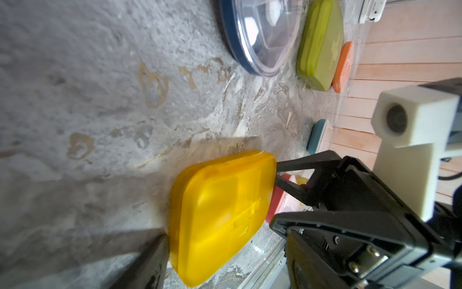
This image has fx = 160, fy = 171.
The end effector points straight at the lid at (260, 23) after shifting 1 inch right and 4 inches up.
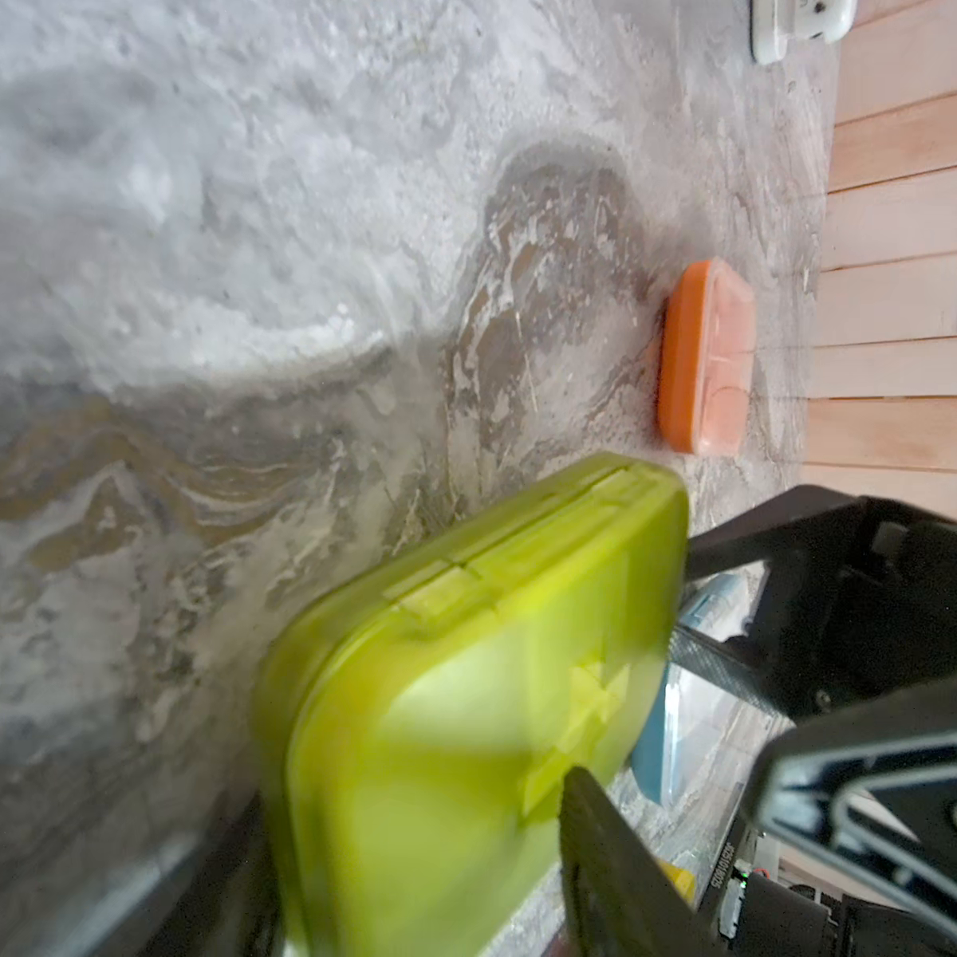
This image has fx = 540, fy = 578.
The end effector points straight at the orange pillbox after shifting 4 inches right and 2 inches up.
